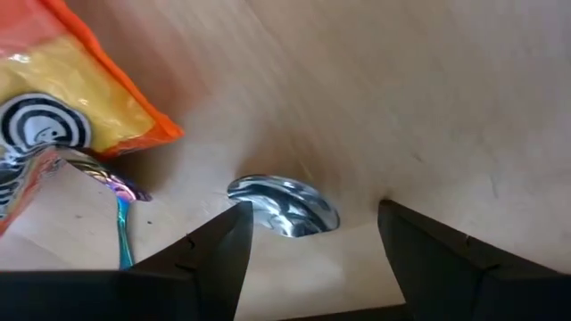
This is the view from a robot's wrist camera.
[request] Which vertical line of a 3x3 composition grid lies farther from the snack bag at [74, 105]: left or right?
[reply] Right
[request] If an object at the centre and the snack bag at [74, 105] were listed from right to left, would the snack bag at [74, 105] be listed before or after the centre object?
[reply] After
